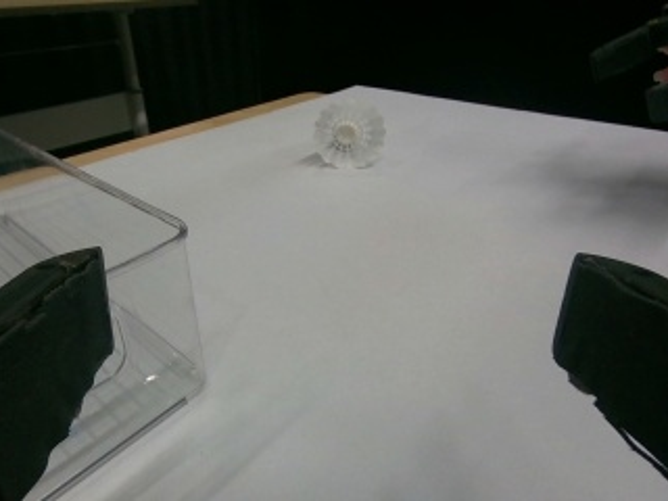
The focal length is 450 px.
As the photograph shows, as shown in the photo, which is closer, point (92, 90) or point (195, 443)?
point (195, 443)

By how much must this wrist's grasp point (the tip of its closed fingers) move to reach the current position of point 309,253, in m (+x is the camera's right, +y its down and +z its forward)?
(-0.015, -0.006, 0.181)

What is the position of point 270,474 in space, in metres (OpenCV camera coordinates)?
(-0.023, 0.082, 0.164)

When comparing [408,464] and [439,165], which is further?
[439,165]

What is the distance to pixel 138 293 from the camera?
0.147m

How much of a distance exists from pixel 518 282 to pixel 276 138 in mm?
305

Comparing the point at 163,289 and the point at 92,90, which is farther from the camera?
the point at 92,90

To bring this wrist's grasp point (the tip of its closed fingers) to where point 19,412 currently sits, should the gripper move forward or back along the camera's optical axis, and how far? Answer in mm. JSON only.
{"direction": "back", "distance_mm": 55}

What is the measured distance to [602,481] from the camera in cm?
17.1

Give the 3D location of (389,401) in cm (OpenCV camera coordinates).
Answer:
(2.3, 6.4, 19.6)

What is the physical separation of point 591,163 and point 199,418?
43.2 centimetres

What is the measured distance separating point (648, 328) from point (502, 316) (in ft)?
0.605

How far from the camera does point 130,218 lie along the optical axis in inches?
7.13

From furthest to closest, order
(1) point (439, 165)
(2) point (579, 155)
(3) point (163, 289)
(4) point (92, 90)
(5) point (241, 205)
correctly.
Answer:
(4) point (92, 90), (2) point (579, 155), (1) point (439, 165), (5) point (241, 205), (3) point (163, 289)

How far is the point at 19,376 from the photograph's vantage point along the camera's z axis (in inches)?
2.32

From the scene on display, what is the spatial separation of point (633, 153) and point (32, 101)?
2.086 meters

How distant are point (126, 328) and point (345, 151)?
0.312 m

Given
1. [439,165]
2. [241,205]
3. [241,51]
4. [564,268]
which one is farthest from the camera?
[241,51]

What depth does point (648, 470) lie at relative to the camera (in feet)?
0.580

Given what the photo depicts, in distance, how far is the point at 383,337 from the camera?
0.755 ft

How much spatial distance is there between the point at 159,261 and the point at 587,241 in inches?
11.40

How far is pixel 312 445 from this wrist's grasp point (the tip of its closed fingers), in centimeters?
9.2

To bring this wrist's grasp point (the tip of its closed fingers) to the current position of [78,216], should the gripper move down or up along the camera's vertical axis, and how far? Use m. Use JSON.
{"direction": "up", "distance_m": 0.025}

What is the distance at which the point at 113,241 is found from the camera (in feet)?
0.659

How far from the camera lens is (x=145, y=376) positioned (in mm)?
165

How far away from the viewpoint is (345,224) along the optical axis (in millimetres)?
330

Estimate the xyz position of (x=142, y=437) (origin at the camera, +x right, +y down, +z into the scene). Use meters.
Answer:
(-0.076, 0.074, 0.172)
